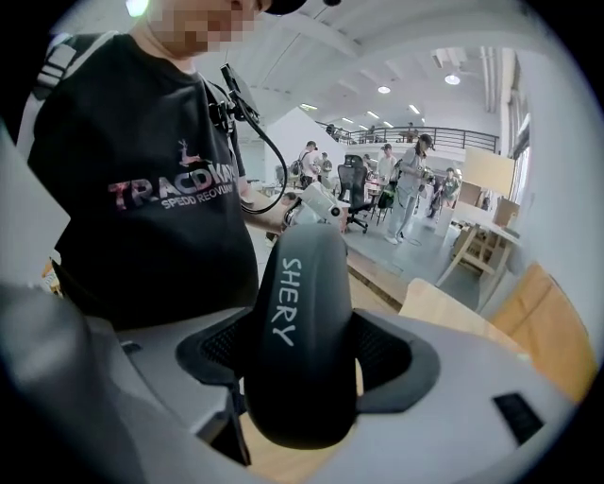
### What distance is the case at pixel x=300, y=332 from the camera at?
around 8.0 centimetres

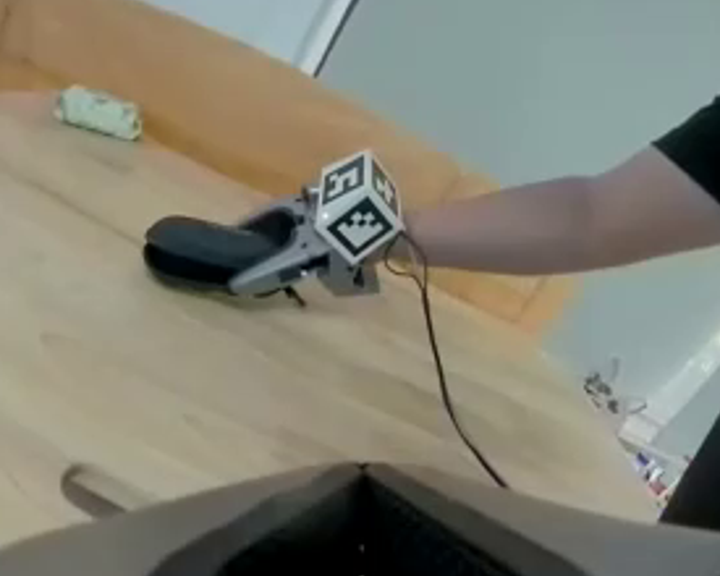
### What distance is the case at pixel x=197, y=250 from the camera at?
around 40.3 centimetres

